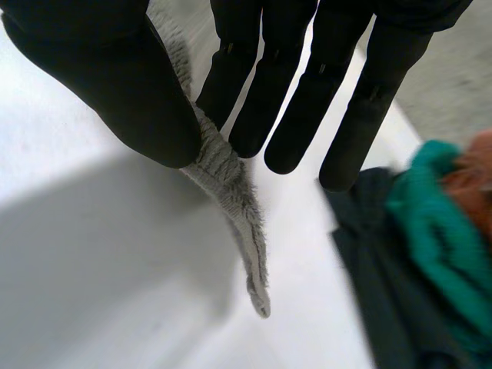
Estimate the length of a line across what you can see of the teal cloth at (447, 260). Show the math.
Real size ≈ 18.2 cm
Opposite edges: (416, 155), (474, 352)
Apparent size = √((474 - 416)² + (352 - 155)²) = 205 px
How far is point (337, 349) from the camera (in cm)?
23.0
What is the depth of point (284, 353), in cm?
20.0
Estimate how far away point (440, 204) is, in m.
0.213
